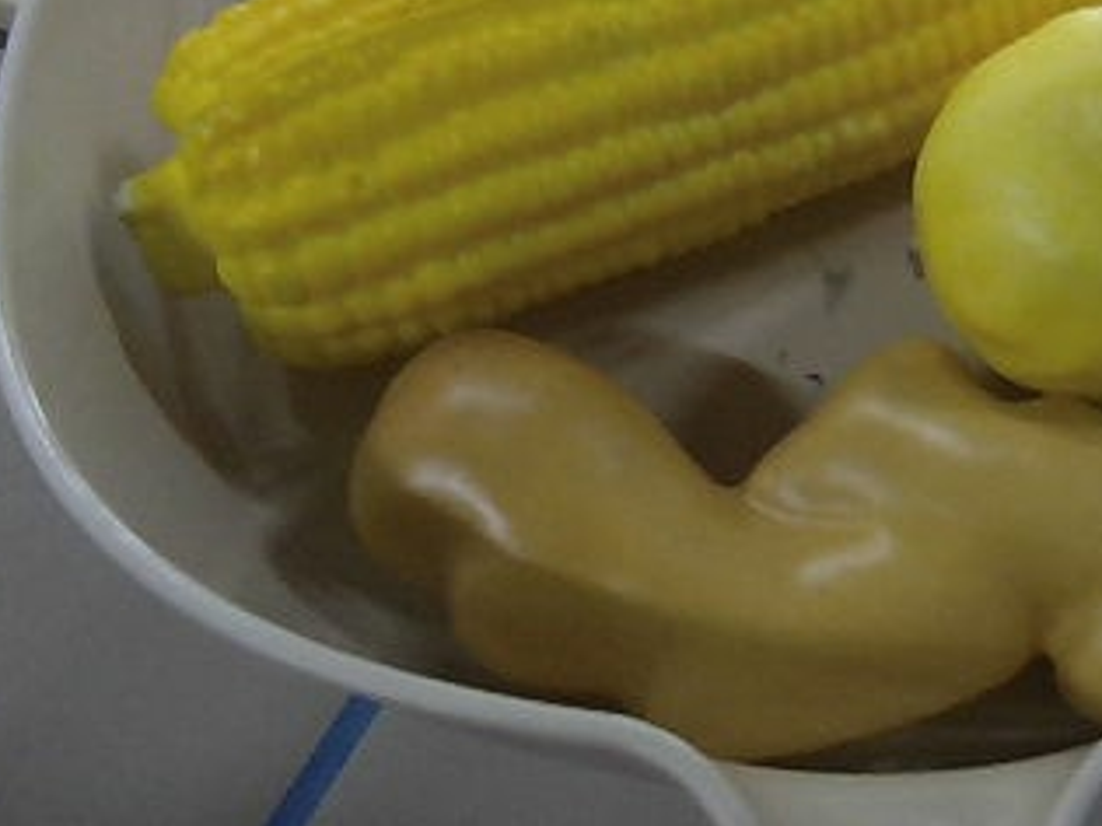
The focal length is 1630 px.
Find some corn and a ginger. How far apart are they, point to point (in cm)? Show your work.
Corn: at (516, 106), depth ≈ 20.0 cm
Ginger: at (935, 537), depth ≈ 18.3 cm
Offset in the image plane ≈ 7.2 cm
Depth offset = 20.0 − 18.3 = 1.7 cm
Total distance = √(offset in the image plane² + depth offset²) = √(7.2² + 1.7²) = 7.4 cm
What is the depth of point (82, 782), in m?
0.447
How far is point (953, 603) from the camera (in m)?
0.181
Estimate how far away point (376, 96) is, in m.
0.196
